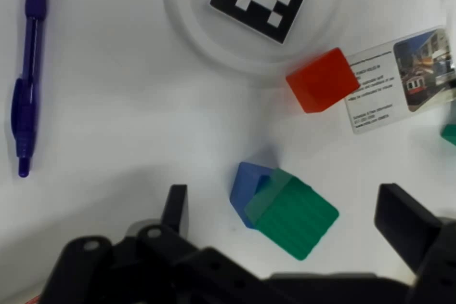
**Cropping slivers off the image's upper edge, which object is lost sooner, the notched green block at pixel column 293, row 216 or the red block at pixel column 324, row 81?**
The red block

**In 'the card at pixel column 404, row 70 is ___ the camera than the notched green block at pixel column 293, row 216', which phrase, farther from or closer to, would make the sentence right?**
Farther from

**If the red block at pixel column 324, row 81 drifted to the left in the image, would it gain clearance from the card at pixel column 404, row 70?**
Yes

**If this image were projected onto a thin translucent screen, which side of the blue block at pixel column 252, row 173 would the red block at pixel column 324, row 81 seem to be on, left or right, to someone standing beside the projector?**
Right

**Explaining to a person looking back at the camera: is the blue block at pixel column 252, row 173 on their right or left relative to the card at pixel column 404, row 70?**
Right

